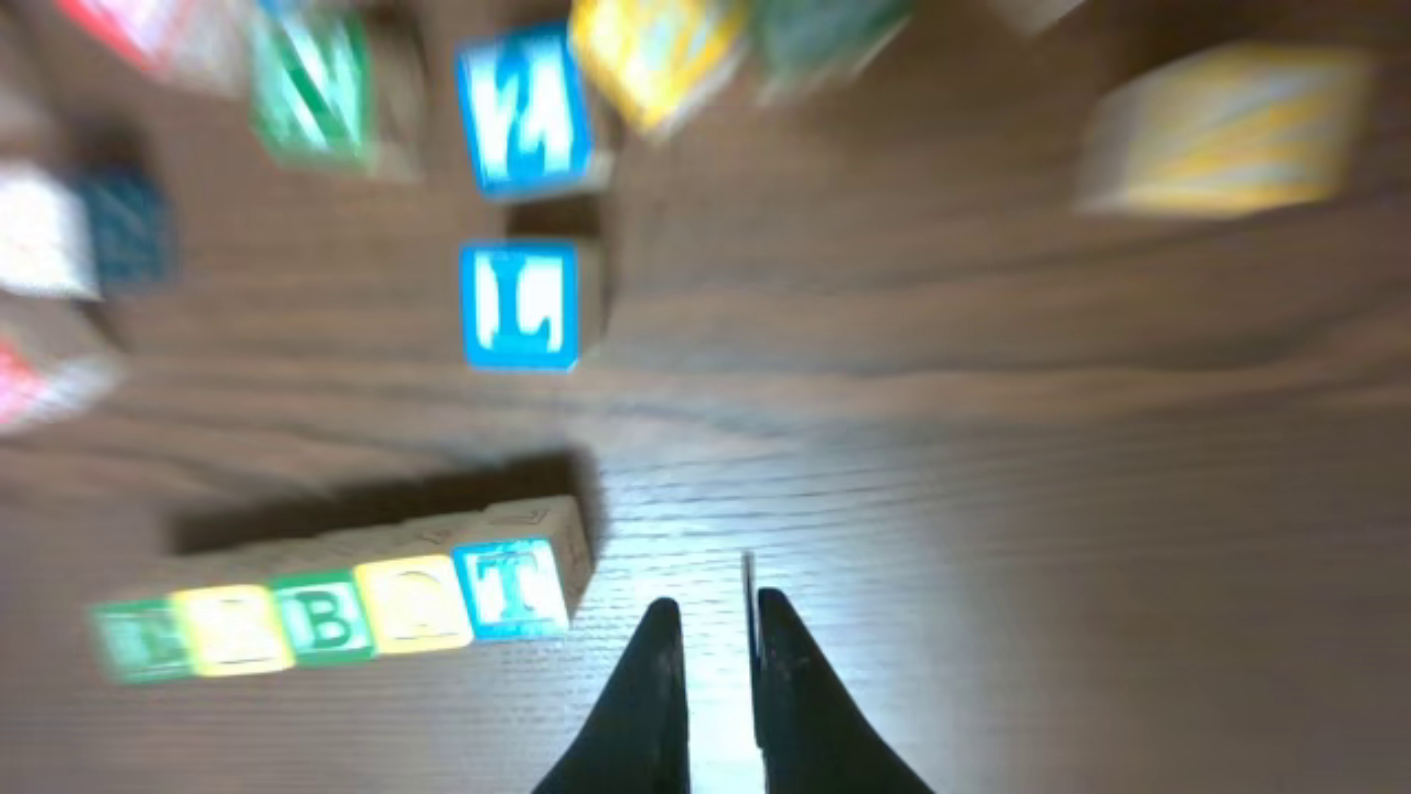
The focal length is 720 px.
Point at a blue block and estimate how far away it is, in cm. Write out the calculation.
Location: (508, 570)
Endpoints: (467, 596), (558, 583)
Size in the image = sqrt((558 - 467)^2 + (596 - 583)^2) = 92 px
Physical size ≈ 2.8 cm
Depth = focal length * physical size / size in the image = 720 * 2.8 / 92 = 21.9 cm
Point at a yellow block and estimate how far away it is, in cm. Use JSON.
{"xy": [419, 618], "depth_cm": 21.2}
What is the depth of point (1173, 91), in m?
0.160
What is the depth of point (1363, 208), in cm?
18.9
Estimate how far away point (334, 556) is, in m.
0.222
